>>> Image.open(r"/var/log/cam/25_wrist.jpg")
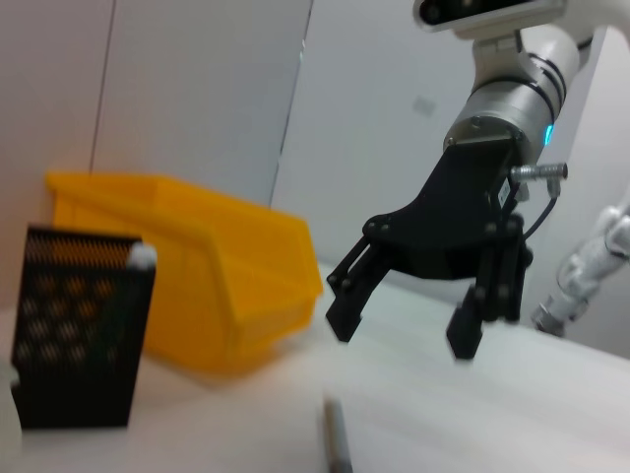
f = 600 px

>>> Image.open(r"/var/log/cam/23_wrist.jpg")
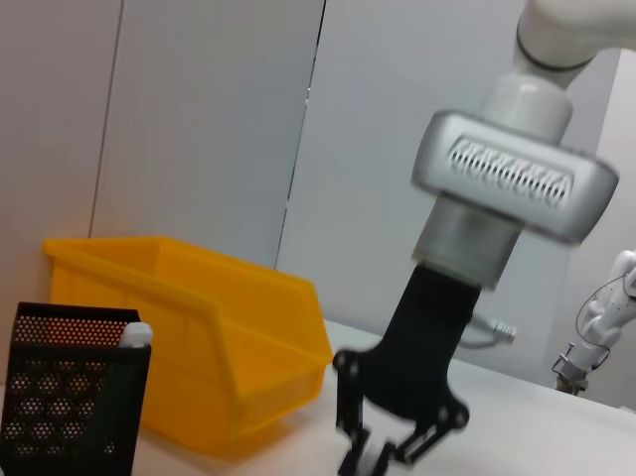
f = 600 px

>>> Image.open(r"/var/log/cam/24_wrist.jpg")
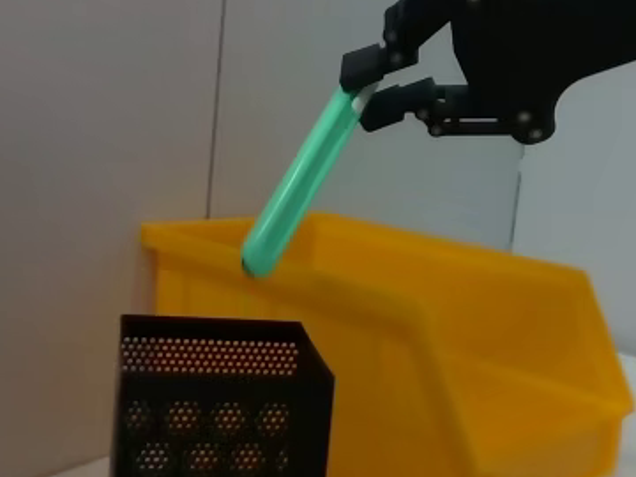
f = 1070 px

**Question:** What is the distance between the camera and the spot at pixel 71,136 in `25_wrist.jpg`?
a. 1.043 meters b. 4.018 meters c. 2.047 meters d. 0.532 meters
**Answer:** d. 0.532 meters

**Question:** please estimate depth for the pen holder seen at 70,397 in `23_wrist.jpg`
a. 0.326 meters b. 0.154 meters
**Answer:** a. 0.326 meters

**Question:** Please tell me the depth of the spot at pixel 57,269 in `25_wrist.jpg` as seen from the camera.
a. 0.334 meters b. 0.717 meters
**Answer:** a. 0.334 meters

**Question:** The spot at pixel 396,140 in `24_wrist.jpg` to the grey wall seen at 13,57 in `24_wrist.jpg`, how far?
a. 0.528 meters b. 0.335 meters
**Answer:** b. 0.335 meters

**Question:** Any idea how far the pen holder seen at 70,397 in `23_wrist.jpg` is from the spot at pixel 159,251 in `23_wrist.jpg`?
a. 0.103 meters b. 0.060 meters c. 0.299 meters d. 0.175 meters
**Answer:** c. 0.299 meters

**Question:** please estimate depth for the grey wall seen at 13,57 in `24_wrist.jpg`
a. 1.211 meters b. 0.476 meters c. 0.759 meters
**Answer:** b. 0.476 meters

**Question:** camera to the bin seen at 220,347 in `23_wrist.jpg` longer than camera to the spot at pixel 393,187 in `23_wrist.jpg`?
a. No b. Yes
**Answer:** a. No

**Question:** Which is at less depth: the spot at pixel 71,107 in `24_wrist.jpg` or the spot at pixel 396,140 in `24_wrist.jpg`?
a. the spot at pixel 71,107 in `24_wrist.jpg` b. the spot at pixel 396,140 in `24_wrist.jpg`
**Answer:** a. the spot at pixel 71,107 in `24_wrist.jpg`

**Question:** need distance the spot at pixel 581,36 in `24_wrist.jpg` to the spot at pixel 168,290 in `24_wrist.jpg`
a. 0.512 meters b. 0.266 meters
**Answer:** b. 0.266 meters

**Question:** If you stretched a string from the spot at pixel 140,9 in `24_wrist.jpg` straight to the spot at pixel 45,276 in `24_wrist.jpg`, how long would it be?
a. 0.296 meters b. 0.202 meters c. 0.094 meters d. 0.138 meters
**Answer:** d. 0.138 meters

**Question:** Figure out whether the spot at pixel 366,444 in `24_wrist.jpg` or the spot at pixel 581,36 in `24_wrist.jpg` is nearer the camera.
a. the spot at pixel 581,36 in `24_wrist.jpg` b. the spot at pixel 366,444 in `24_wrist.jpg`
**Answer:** a. the spot at pixel 581,36 in `24_wrist.jpg`

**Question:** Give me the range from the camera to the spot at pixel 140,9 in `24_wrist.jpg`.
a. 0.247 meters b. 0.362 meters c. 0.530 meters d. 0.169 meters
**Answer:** c. 0.530 meters

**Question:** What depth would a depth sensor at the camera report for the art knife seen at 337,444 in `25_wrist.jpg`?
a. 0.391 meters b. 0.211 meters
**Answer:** a. 0.391 meters

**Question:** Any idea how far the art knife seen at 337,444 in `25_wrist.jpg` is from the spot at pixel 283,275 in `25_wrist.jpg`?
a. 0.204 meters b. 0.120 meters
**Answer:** a. 0.204 meters

